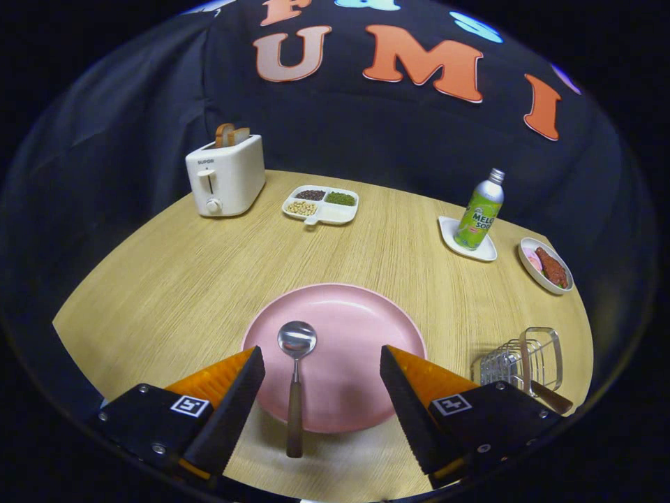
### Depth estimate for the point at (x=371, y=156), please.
Roughly 664 mm.

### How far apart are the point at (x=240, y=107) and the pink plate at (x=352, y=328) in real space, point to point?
Best guess: 895 mm.

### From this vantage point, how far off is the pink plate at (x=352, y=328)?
Maybe 263 mm.

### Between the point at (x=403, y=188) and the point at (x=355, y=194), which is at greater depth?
The point at (x=403, y=188), I'd say.

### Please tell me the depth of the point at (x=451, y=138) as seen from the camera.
Looks like 541 mm.

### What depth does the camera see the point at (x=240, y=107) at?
Its depth is about 633 mm.

